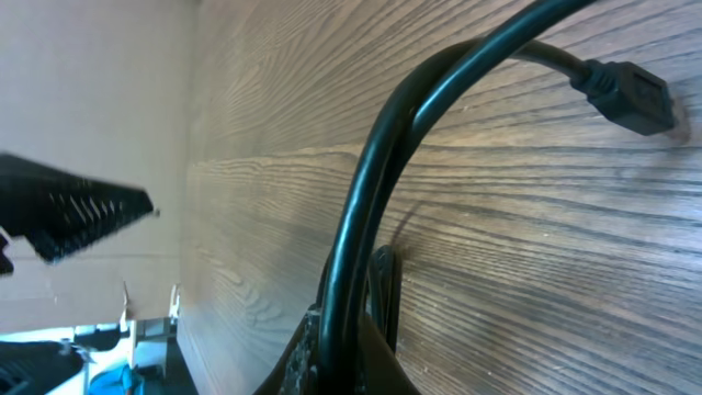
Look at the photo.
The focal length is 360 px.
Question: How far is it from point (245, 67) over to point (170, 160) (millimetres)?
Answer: Around 437 mm.

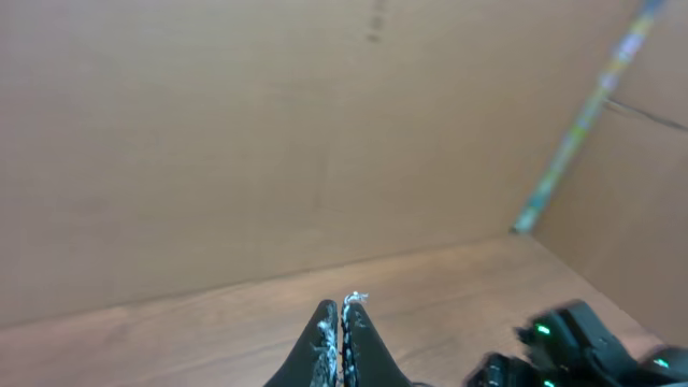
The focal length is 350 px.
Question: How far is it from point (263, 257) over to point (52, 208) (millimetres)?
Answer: Around 366 mm.

